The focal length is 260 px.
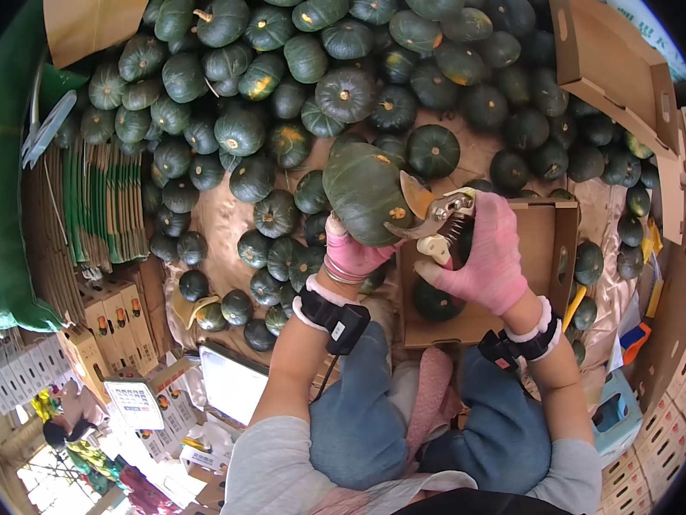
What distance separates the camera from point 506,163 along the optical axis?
40.8 cm

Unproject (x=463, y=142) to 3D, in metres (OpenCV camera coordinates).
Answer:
(0.249, -0.236, 0.463)

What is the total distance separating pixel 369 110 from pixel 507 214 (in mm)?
297

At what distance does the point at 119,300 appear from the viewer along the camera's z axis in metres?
0.54

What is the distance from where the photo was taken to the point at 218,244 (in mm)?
648

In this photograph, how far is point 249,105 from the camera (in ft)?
1.54

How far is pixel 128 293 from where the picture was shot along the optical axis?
0.57 meters

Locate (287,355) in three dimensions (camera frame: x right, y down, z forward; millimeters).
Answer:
(-73, 130, 328)

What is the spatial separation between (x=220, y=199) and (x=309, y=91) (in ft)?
1.17

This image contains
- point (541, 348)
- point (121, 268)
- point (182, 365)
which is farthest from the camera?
point (182, 365)

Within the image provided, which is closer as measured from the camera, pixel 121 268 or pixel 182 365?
pixel 121 268

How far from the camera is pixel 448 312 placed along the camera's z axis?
1.447 feet

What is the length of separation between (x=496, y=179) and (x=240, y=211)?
581 mm

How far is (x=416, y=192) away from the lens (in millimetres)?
212

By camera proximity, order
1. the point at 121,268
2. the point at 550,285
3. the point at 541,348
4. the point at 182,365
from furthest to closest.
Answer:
the point at 182,365 > the point at 121,268 > the point at 550,285 > the point at 541,348

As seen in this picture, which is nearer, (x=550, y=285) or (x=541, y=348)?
(x=541, y=348)

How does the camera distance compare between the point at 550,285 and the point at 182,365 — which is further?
the point at 182,365

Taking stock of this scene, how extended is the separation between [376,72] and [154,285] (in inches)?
34.21

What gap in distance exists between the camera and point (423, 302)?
0.46 m

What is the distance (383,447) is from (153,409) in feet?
2.15

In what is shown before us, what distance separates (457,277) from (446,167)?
277 millimetres

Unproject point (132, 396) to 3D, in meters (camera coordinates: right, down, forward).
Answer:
(-0.547, 0.365, 0.446)

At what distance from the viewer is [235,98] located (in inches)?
18.55
